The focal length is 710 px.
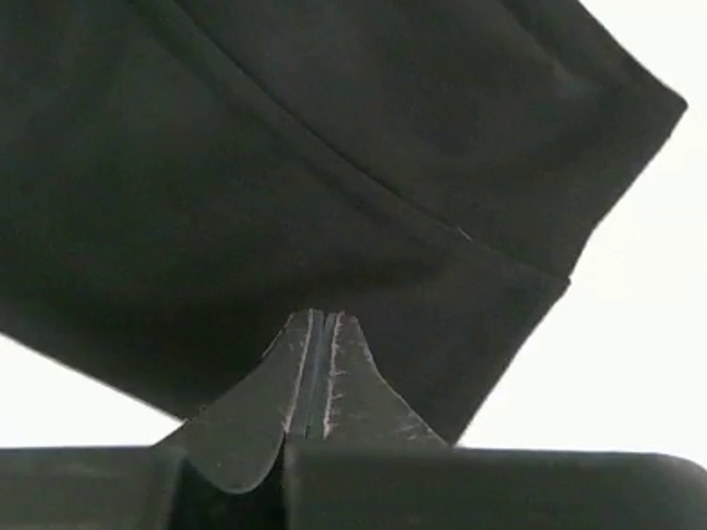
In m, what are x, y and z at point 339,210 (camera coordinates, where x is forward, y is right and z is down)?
(0.215, -0.004, -0.016)

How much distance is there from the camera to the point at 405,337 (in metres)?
0.236

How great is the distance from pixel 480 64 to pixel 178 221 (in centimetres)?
10.3

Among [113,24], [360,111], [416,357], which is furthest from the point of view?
[416,357]

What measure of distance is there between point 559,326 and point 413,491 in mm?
246

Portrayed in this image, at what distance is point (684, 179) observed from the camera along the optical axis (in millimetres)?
268

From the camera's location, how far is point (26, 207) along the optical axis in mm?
187

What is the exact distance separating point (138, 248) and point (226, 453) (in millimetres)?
134

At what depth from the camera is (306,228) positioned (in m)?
0.214

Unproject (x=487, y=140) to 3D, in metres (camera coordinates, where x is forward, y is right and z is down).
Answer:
(0.225, 0.042, -0.040)

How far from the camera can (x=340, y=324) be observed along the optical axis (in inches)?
5.26

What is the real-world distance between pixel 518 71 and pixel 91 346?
0.503 feet

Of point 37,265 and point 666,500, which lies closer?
point 666,500

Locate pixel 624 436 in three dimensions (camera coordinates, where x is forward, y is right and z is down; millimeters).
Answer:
(299, 114, 72)

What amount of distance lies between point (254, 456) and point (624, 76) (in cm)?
21.2

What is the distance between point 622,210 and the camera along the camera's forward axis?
26.2 centimetres

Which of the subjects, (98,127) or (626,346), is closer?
(98,127)

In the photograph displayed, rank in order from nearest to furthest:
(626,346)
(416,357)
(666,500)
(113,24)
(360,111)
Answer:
(666,500), (113,24), (360,111), (416,357), (626,346)

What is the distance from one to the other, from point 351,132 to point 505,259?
0.071 meters

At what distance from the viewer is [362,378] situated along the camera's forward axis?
0.104m

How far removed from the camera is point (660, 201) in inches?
10.50

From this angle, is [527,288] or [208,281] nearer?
[208,281]

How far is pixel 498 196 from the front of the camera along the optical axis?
23.3 cm
